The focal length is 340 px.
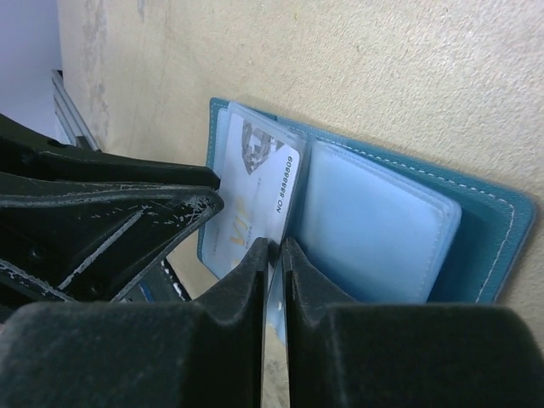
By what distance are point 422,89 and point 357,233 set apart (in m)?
0.05

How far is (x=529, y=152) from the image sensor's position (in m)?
0.08

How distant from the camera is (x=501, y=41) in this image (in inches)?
3.22

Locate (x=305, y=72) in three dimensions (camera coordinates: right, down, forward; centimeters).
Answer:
(1.1, -5.4, 13.3)

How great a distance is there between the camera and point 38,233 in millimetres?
138

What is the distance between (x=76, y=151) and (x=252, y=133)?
88 millimetres

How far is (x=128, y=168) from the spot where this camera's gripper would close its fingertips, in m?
0.08

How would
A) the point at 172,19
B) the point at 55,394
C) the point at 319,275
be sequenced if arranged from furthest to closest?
the point at 172,19 → the point at 319,275 → the point at 55,394

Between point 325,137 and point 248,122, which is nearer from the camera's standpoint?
point 325,137

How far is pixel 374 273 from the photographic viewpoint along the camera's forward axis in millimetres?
111

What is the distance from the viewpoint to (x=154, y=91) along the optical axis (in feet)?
0.83

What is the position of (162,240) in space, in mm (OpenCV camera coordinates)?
(-54, 15, 156)

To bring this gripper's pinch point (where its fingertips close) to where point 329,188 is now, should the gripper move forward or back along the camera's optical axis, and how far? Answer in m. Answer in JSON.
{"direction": "back", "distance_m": 0.028}

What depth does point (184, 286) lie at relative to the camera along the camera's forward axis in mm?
271

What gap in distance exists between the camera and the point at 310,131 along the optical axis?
5.29 inches

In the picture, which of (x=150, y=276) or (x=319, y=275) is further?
(x=150, y=276)

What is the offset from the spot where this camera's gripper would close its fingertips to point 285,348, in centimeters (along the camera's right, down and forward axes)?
(0.5, 5.8, 2.5)

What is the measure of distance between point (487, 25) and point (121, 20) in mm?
301

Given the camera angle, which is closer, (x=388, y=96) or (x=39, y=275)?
(x=388, y=96)

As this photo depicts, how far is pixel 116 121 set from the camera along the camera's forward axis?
13.57 inches

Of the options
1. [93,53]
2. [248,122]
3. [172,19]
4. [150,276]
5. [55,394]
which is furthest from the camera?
[93,53]

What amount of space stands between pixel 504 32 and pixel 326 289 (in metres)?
0.08

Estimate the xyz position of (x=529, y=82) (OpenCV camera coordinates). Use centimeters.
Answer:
(6.0, -3.0, 7.9)

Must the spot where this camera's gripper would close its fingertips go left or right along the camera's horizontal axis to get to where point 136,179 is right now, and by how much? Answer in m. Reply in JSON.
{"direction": "left", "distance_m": 0.069}

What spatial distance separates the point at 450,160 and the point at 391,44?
0.134 ft

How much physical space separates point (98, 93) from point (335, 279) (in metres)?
0.38

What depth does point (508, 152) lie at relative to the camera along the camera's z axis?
3.32 inches
